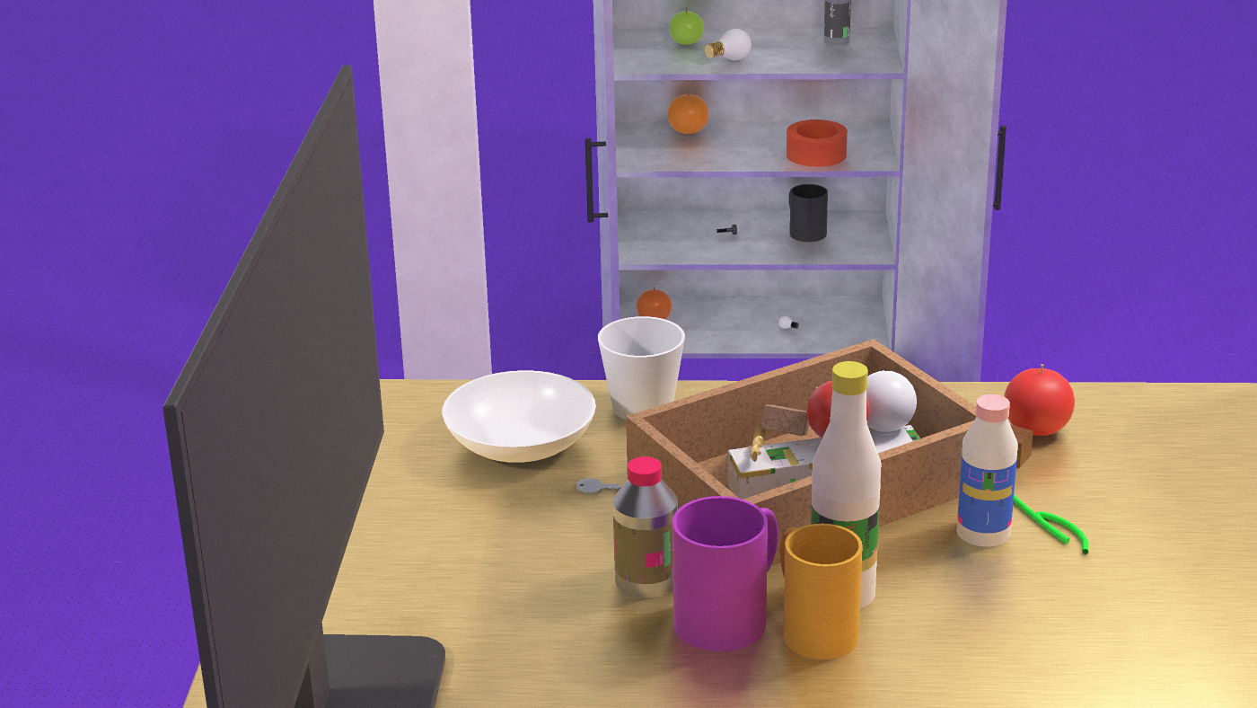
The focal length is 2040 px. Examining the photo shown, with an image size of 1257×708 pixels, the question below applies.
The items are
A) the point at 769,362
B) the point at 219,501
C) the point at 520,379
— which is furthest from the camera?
the point at 769,362

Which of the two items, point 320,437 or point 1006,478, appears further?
point 1006,478

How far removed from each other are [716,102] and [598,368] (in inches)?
21.86

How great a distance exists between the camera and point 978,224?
3.476 meters

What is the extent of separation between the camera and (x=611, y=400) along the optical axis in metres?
2.149

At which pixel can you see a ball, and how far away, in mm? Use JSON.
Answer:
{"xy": [890, 401], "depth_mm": 1988}

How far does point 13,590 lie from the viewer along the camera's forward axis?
3237 millimetres

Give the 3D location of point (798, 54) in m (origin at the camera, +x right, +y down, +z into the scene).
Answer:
(0.307, -0.540, 3.682)

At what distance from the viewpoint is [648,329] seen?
2.167 metres

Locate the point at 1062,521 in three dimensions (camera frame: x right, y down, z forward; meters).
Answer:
(0.414, 0.160, 1.947)

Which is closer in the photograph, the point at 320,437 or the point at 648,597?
the point at 320,437

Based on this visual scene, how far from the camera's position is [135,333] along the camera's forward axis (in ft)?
13.156

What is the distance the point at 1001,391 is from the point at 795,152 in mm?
1581

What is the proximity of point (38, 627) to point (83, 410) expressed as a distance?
68.3 centimetres

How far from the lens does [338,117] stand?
5.555 feet

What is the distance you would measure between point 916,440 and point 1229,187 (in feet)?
9.263

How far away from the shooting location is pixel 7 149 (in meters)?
4.864

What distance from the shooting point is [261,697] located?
1.450 meters
